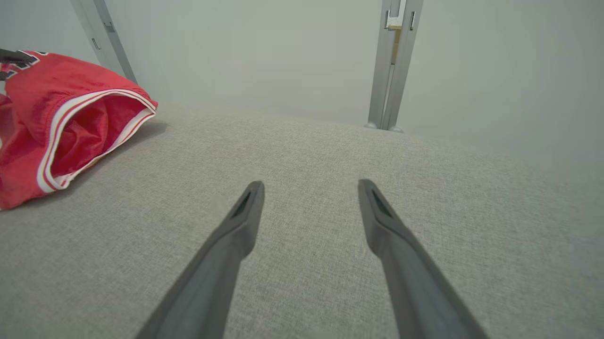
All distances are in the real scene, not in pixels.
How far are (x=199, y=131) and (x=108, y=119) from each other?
11.3 centimetres

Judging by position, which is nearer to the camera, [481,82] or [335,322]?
[335,322]

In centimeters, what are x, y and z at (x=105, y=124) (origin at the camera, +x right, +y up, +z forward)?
(-25.3, 5.8, 29.4)

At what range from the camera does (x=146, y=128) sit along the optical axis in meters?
0.36

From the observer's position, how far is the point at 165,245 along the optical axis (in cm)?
18.4

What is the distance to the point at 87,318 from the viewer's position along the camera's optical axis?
0.14 meters

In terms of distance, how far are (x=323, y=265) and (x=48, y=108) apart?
1.141 feet

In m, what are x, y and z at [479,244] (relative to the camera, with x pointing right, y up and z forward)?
(0.133, -0.057, 0.170)

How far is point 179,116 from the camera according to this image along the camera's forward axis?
1.328 ft

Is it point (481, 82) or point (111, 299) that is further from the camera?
point (481, 82)

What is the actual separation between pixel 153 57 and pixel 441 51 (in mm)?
945

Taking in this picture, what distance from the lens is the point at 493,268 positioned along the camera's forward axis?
0.15 m

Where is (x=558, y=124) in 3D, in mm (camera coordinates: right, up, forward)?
(541, 94, 461)

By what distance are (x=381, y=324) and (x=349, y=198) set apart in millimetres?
102

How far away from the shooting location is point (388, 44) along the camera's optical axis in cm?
52.2

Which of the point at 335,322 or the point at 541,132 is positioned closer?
the point at 335,322

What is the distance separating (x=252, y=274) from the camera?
0.16m

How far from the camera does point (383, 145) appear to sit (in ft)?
0.97

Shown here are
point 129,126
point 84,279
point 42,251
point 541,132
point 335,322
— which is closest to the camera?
point 335,322

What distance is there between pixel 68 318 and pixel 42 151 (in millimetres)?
204

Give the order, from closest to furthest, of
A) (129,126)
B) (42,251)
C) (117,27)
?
(42,251) < (129,126) < (117,27)

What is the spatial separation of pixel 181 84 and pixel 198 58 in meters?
0.16

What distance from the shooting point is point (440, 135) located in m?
0.58
